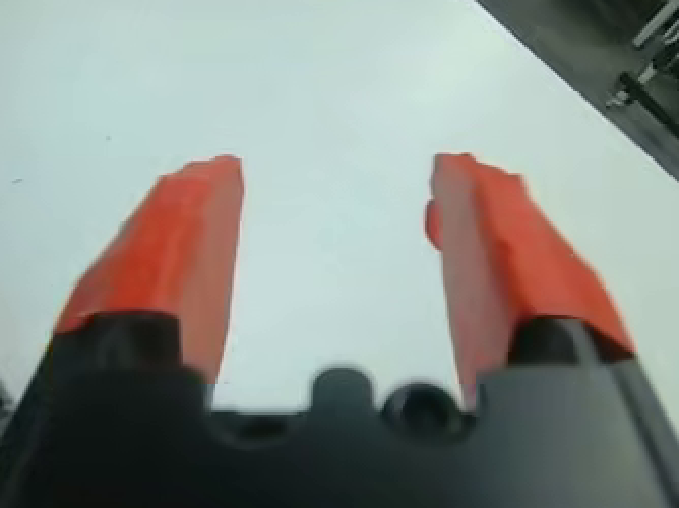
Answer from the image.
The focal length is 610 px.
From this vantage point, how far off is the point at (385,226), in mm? 328 millimeters
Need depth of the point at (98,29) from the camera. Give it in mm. 318 millimeters
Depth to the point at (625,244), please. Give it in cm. 44.1 centimeters
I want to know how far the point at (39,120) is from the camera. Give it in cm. 26.0 centimeters
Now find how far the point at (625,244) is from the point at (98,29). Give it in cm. 37.5 centimeters
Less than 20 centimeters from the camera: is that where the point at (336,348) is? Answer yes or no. No
